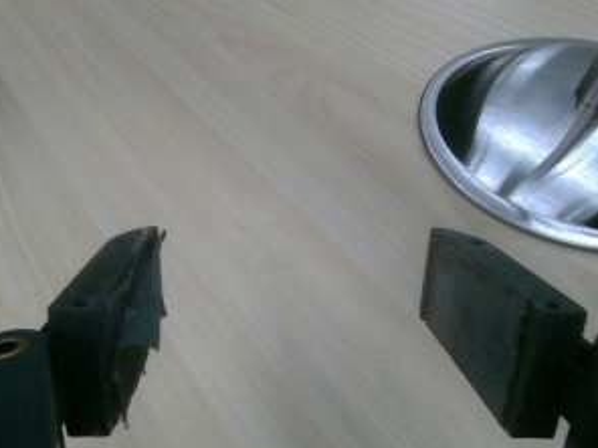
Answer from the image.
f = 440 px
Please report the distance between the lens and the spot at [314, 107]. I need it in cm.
About 24.6 cm.
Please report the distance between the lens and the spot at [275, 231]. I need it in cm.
About 20.1 cm.
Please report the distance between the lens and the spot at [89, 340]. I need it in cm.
About 6.4 cm.
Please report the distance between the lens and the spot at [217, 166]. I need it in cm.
About 22.3 cm.
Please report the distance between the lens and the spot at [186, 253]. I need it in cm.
About 19.5 cm.
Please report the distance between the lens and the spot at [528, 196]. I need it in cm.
About 20.5 cm.
